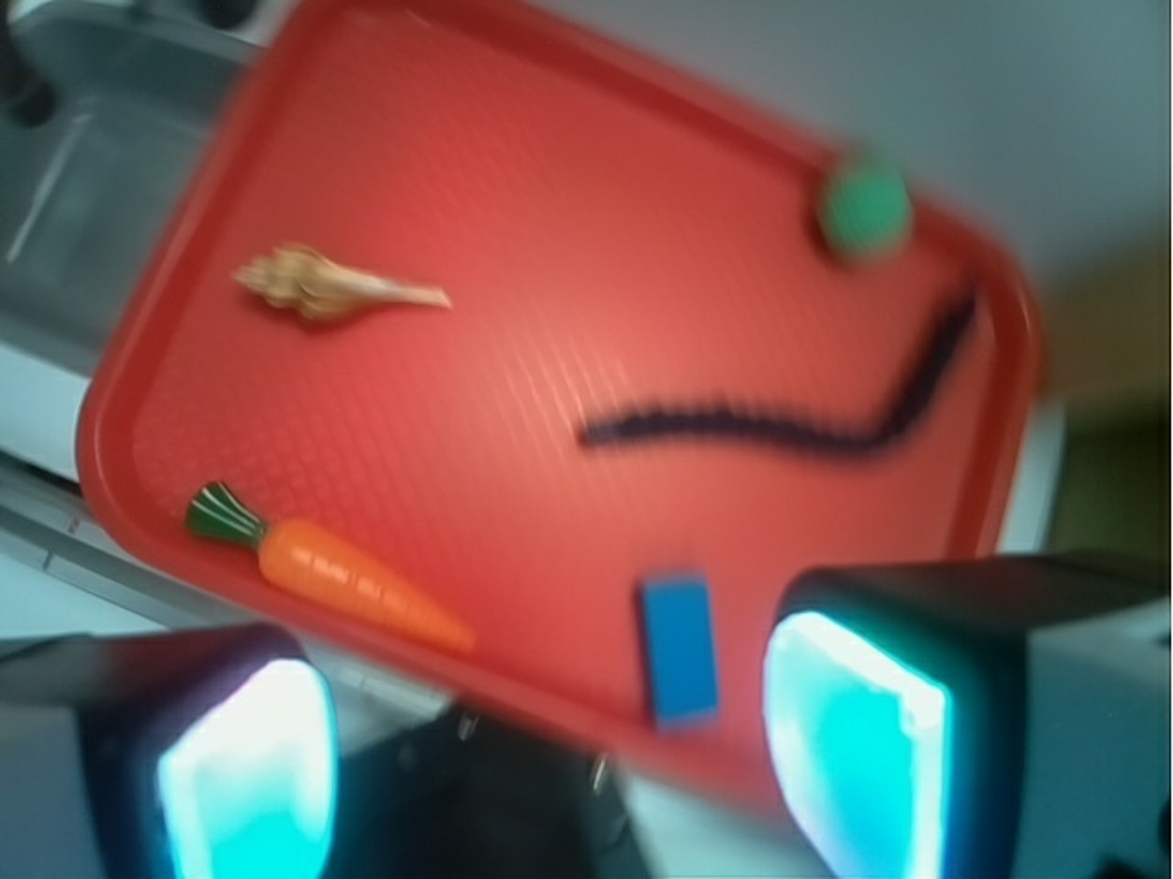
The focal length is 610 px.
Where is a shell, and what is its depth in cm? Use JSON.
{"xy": [328, 286], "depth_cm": 24.3}
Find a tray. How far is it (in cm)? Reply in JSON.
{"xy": [167, 365], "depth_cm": 25.6}
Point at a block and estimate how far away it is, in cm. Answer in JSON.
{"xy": [682, 643], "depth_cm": 26.4}
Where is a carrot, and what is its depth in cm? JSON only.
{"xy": [339, 564], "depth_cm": 24.2}
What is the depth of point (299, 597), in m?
0.244
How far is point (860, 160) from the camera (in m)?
0.296
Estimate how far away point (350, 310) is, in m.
0.251
